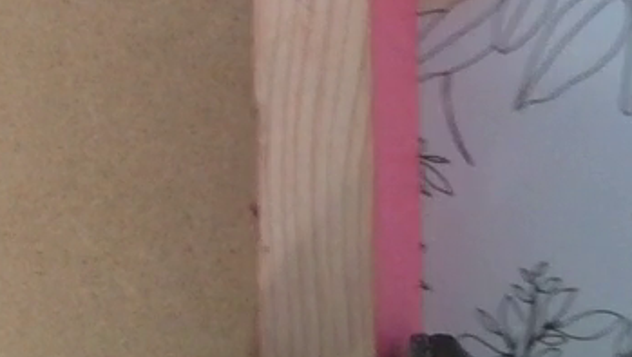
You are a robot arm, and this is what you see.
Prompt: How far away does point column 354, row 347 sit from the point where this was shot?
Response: Around 0.082 m.

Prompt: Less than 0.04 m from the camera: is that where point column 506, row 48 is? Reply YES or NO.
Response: NO

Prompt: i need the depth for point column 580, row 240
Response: 0.097 m.

